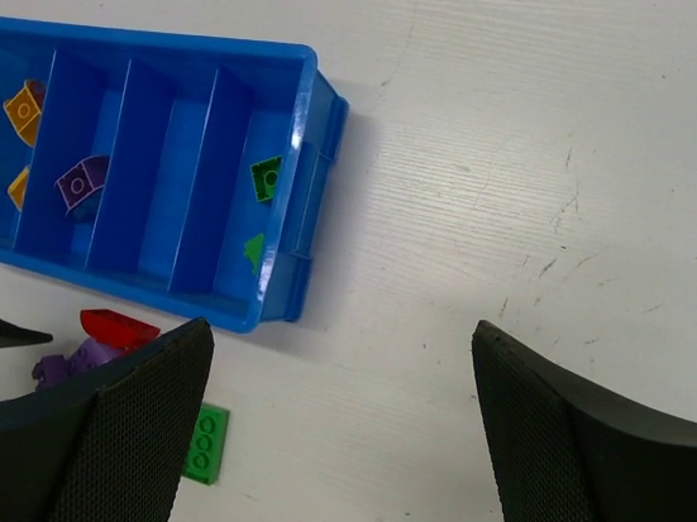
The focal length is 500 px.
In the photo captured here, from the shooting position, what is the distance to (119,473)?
0.304ft

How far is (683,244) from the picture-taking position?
330 millimetres

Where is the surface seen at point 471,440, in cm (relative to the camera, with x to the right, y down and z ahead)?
(9.2, 13.4, 36.3)

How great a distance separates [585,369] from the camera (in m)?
0.343

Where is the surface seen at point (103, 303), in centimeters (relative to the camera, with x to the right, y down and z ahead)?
(-23.4, 4.1, 47.6)

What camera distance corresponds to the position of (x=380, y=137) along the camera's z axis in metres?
0.402

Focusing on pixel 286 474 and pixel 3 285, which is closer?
pixel 286 474

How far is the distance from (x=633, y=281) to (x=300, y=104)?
0.259m

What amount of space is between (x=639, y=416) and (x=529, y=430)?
0.024 m

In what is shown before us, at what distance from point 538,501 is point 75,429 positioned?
0.271ft

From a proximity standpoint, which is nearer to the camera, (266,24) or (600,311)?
(600,311)

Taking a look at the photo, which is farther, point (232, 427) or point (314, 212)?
point (232, 427)

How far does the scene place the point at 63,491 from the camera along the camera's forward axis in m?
0.076

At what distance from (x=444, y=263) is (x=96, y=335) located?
0.308 m

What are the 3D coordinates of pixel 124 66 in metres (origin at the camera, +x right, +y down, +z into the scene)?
(-0.193, -0.168, 0.434)

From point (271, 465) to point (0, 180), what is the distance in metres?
0.382

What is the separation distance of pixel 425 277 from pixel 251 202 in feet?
0.532

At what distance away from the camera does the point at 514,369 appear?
0.106 m

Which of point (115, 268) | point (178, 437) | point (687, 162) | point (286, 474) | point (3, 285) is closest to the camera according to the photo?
point (178, 437)

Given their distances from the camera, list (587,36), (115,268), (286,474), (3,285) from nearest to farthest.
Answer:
(587,36) < (286,474) < (115,268) < (3,285)

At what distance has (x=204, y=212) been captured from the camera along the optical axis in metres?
0.401

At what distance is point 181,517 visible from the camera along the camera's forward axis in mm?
433

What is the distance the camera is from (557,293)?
0.353 meters
